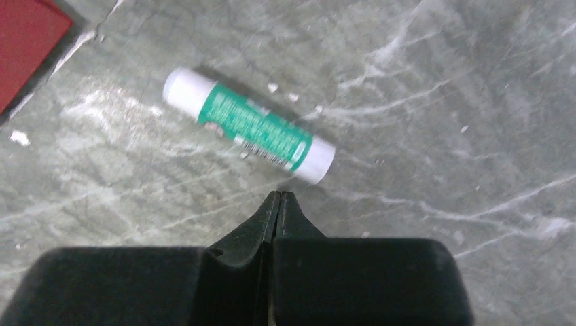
Prompt: how far is the small round white cap at 189,86 away from the gripper tips
Answer in a sentence.
Response: The small round white cap at 189,86 is 2.7 in away.

Prompt: Fingertips to the green label, what's the distance? Tell me briefly.
Response: Around 1.9 in, I'd say.

